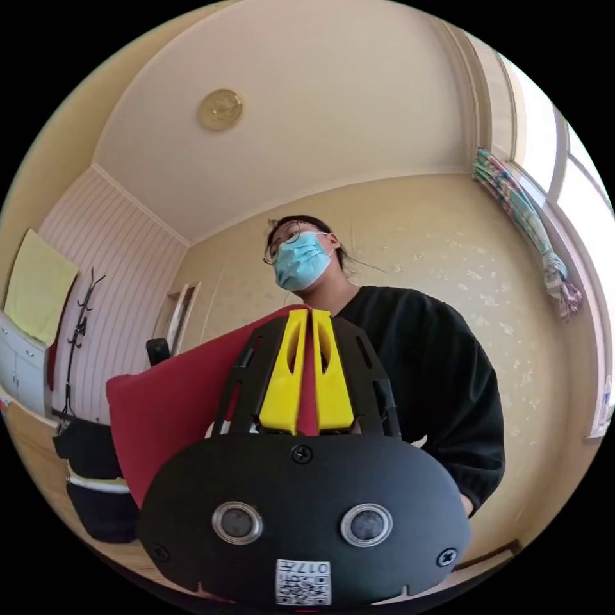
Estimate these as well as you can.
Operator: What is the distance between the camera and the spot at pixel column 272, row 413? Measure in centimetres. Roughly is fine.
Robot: 6cm
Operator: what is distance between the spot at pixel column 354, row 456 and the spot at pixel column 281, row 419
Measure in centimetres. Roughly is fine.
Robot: 3cm
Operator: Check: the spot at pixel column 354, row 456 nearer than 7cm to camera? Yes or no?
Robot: yes
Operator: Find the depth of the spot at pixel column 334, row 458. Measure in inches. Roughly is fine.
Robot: 2in
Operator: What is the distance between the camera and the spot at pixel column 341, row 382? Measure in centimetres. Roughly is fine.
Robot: 8cm
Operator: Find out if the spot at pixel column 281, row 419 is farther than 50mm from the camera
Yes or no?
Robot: yes
